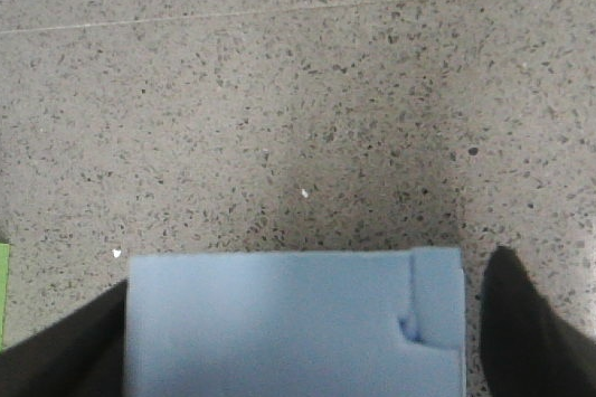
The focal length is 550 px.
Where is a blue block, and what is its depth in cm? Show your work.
Position in the image: (284, 371)
Endpoints: (125, 369), (464, 369)
Size in the image = 464 − 125 = 339 px
True size ≈ 5.5 cm
Distance from the camera = focal length × true size / size in the image = 550 × 5.5 / 339 = 8.9 cm
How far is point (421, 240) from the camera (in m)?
0.205
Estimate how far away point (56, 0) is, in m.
0.279
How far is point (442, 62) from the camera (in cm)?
21.2
